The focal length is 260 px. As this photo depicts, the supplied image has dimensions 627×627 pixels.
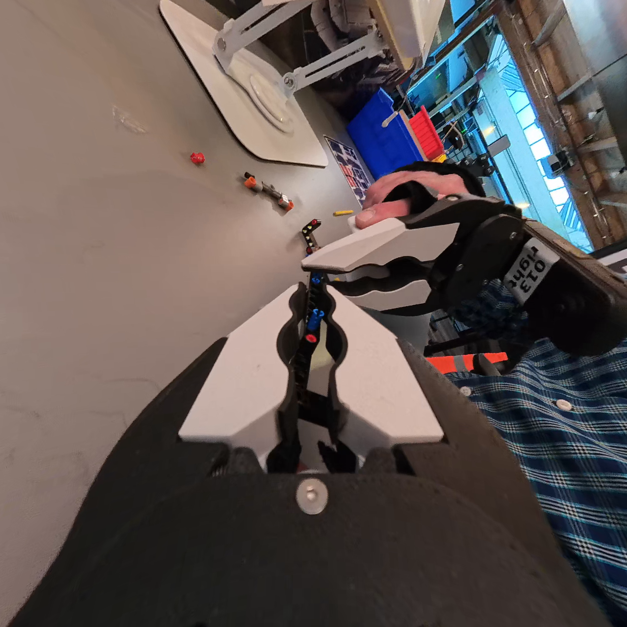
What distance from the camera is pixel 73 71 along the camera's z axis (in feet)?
0.53

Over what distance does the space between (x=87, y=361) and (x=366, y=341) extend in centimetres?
12.1

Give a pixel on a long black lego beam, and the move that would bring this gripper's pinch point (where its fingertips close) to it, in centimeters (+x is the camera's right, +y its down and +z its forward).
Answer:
(307, 353), offset (-0.3, 3.4, -3.1)

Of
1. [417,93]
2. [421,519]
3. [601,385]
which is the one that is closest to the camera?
[421,519]

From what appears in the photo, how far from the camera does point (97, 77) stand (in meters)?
0.17

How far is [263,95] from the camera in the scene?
323 millimetres

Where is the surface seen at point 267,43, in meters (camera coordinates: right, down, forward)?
(-0.075, -0.441, 0.430)

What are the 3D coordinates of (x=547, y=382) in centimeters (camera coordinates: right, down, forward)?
(24.7, 7.3, 27.8)

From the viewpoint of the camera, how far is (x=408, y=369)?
0.268ft

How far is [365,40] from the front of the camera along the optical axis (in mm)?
329

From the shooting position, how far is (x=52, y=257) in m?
0.12

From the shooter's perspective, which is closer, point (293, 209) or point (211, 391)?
point (211, 391)

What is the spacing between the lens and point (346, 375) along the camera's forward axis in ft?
0.26

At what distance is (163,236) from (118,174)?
42mm

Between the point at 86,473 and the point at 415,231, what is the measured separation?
196 millimetres

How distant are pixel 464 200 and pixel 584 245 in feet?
21.21

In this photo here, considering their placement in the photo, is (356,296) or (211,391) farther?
(356,296)

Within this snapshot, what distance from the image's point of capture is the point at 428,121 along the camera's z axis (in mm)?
1596
